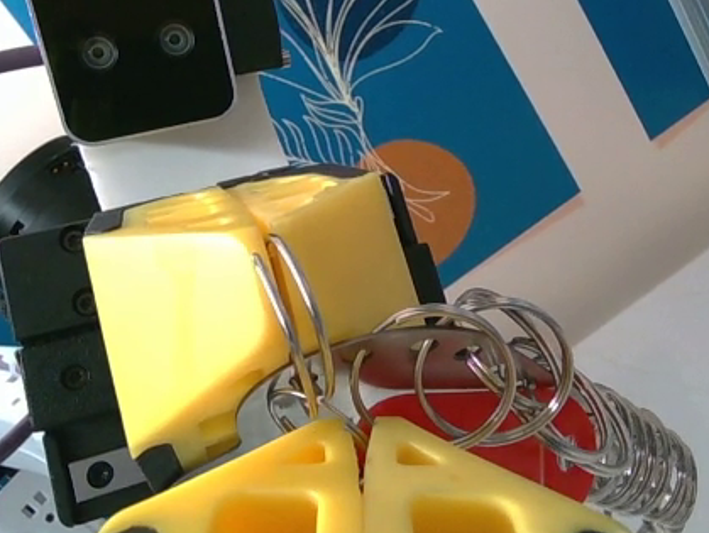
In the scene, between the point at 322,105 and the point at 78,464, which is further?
the point at 322,105

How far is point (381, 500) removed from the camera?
0.072 meters

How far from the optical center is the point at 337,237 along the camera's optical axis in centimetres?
9.2

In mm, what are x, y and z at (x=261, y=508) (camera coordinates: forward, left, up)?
(74, 10, -26)

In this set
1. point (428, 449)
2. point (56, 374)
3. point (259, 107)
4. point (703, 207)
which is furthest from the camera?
point (703, 207)

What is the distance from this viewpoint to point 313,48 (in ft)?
2.290

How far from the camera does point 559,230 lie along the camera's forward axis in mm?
812

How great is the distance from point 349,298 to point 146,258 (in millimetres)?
28

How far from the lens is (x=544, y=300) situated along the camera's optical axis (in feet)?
2.732

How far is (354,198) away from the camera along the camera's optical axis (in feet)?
0.331

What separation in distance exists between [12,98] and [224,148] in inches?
23.15

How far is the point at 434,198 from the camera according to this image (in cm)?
76.7

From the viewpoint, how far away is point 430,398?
111 mm

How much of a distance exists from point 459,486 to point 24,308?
115 mm

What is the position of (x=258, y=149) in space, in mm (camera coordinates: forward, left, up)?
(176, 26, 31)

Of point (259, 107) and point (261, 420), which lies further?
point (259, 107)

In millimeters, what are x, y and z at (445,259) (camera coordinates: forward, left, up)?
(792, -108, 9)

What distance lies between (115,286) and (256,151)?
0.289ft

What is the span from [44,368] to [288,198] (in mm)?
79

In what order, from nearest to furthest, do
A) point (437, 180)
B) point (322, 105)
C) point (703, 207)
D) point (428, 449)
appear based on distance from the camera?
1. point (428, 449)
2. point (322, 105)
3. point (437, 180)
4. point (703, 207)

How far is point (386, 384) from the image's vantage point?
9.9 centimetres

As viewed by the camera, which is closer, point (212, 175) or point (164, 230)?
point (164, 230)

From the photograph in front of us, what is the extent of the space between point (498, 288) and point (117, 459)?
27.40 inches
